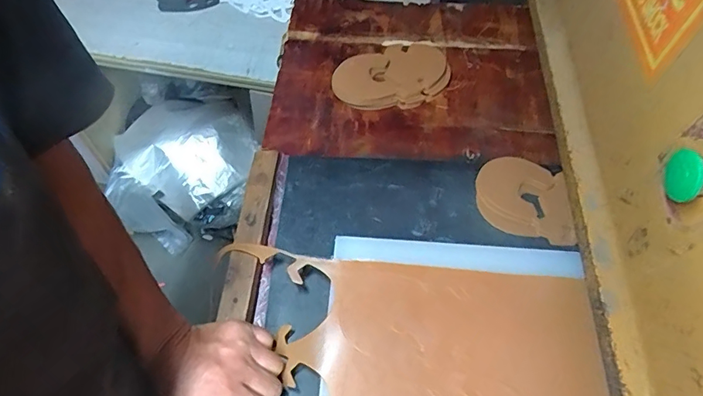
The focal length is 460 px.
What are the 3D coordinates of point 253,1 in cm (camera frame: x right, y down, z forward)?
(-21.8, -43.9, 103.4)

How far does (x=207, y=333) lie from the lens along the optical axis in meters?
0.47

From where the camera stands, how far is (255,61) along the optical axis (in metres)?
0.93

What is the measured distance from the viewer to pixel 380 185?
0.61 m

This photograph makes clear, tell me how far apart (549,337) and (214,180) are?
103.2 centimetres

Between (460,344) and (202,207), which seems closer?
(460,344)

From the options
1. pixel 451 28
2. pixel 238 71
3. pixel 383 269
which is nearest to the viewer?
pixel 383 269

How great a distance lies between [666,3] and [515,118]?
11.10 inches

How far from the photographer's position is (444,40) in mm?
774

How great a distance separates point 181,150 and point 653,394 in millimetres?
1201

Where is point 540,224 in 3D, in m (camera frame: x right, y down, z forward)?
(0.233, 0.033, 0.570)

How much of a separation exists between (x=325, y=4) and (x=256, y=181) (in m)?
0.41

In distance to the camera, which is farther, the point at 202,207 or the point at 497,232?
the point at 202,207

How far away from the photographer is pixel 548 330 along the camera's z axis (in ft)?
1.55

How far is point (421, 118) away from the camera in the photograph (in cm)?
68.4

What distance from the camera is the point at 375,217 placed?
0.59 meters

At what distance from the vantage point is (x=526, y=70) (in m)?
0.72

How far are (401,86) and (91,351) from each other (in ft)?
1.74

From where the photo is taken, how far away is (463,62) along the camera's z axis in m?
0.74

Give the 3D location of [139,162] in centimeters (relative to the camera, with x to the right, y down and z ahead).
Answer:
(-59.4, -9.9, 129.3)

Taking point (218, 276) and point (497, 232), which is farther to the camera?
point (218, 276)

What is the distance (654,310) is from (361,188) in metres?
0.35

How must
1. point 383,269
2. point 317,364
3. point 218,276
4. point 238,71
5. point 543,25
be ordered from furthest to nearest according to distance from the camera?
point 218,276 → point 238,71 → point 543,25 → point 383,269 → point 317,364
